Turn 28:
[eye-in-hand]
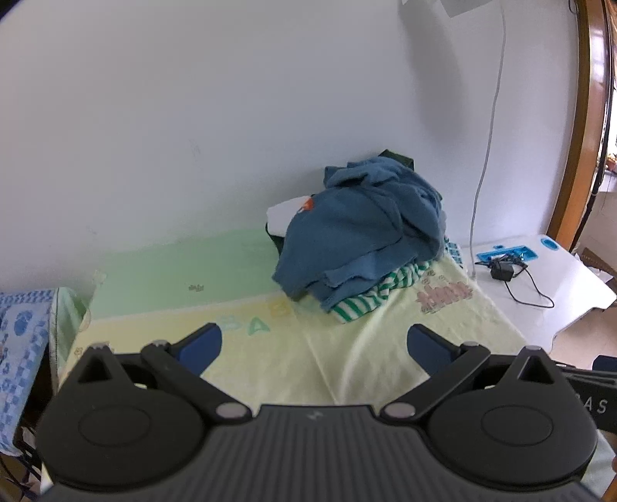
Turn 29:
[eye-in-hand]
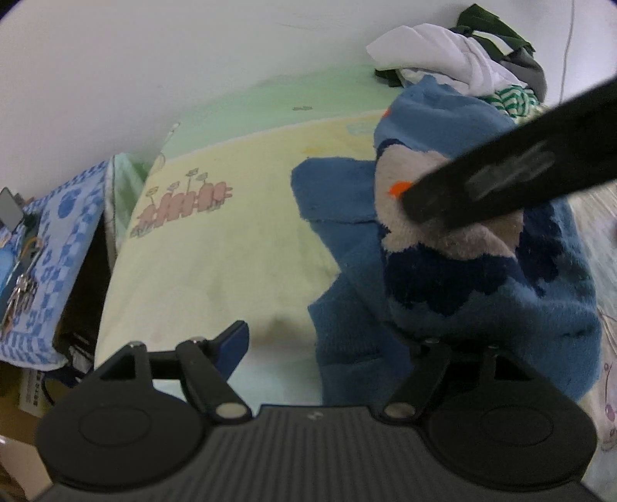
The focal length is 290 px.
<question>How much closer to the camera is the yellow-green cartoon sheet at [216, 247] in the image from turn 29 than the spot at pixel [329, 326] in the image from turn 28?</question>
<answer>18.0 centimetres</answer>
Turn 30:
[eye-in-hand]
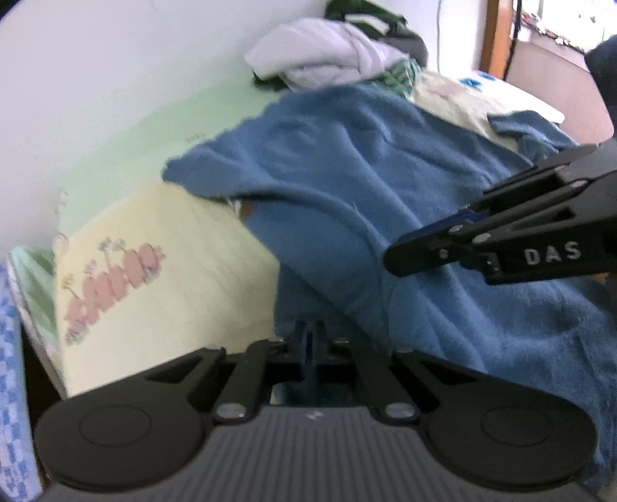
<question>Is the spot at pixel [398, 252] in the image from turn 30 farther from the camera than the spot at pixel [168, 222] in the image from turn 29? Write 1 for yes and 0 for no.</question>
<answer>0</answer>
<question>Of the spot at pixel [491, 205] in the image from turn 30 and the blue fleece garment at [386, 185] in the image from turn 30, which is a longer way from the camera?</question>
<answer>the blue fleece garment at [386, 185] in the image from turn 30</answer>
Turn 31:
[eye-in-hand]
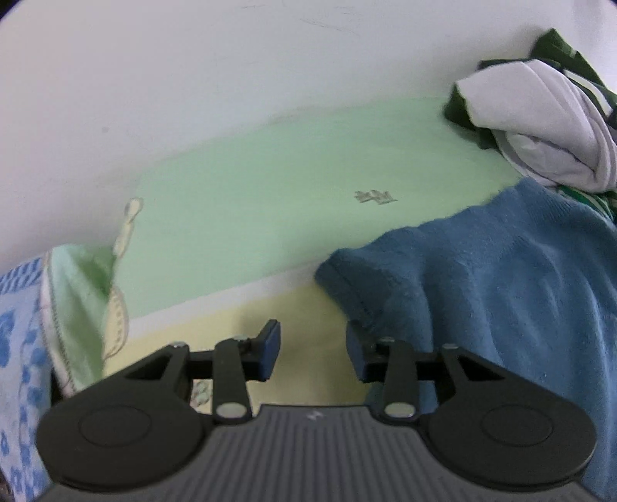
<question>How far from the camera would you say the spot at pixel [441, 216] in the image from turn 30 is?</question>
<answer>22.8 centimetres</answer>
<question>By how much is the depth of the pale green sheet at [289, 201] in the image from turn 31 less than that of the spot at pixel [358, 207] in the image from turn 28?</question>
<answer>23.7 centimetres</answer>
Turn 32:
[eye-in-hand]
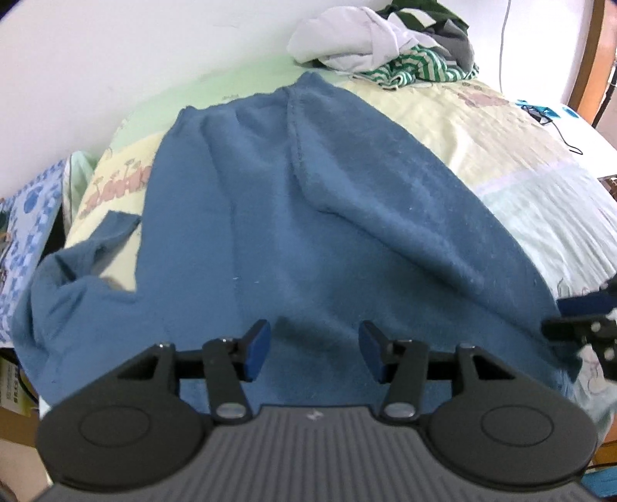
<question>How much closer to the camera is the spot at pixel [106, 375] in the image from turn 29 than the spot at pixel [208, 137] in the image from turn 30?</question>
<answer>29.4 centimetres</answer>
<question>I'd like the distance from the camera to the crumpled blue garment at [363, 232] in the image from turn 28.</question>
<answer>48.2 centimetres</answer>
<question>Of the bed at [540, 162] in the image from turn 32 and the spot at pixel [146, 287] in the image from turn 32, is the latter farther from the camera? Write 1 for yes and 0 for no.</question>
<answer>0</answer>
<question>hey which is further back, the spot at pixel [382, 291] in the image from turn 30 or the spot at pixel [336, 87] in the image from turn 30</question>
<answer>the spot at pixel [336, 87] in the image from turn 30</answer>
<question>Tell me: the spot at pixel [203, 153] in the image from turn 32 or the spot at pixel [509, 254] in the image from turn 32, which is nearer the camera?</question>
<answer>the spot at pixel [509, 254] in the image from turn 32</answer>
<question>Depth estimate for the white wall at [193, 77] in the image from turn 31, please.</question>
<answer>25.1 centimetres</answer>
